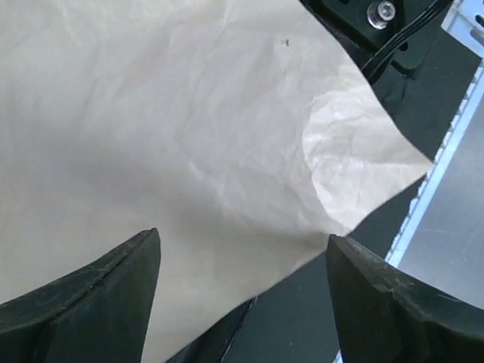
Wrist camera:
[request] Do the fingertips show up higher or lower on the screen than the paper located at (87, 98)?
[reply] In the 2D image, the fingertips appear lower than the paper located at (87, 98).
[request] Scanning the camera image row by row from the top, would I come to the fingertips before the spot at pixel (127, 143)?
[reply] No.
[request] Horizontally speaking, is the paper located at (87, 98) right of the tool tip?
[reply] no
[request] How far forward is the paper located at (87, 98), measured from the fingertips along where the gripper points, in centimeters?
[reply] Roughly 6.8 centimeters ahead of the tips.
